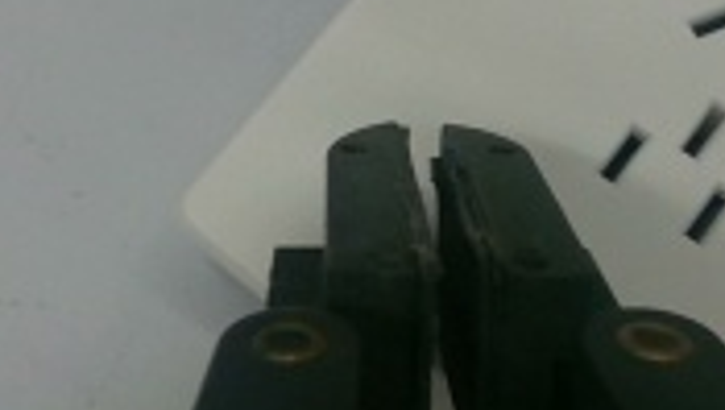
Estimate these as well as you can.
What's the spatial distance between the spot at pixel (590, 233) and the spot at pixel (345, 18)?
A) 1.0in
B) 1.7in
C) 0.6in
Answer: B
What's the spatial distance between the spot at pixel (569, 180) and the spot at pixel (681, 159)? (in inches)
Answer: 0.6in.
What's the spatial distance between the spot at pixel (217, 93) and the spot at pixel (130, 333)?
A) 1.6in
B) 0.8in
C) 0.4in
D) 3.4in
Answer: A
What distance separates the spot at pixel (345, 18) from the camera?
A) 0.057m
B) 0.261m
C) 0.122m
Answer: C
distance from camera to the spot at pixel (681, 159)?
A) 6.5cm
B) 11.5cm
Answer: B
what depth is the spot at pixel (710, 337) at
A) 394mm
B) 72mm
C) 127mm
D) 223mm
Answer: B
